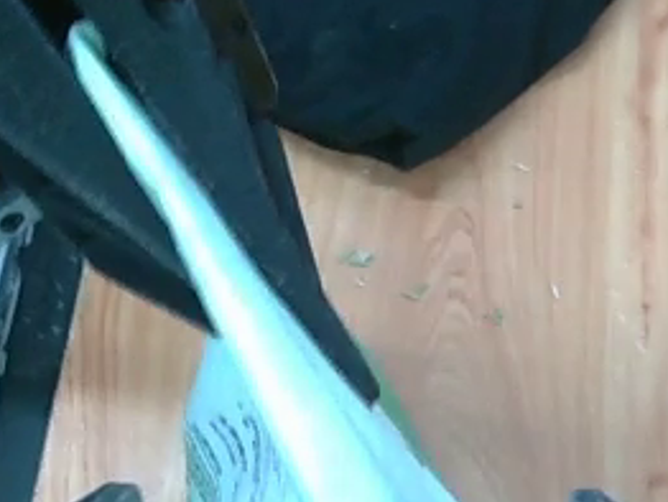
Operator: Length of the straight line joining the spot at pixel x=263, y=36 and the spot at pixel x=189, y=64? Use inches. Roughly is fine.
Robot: 11
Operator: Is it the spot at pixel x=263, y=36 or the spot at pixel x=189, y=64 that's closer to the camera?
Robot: spot at pixel x=189, y=64
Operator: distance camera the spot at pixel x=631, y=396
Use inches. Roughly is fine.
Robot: 16
